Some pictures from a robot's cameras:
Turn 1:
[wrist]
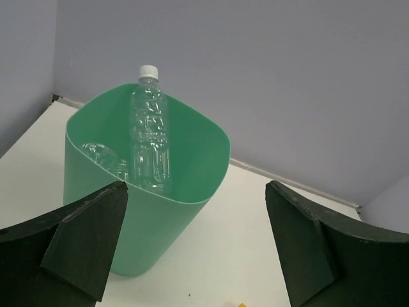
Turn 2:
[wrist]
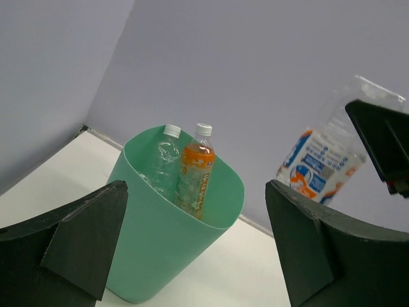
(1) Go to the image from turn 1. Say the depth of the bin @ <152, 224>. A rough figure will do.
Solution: Approximately 0.31 metres.
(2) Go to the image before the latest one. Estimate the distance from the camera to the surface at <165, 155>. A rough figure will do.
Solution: It's roughly 0.40 metres from the lens.
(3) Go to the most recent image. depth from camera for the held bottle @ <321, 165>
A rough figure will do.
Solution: Depth: 0.26 metres.
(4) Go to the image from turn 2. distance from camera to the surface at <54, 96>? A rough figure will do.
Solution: 0.51 metres or so.
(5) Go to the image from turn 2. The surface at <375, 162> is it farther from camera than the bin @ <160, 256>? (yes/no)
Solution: no
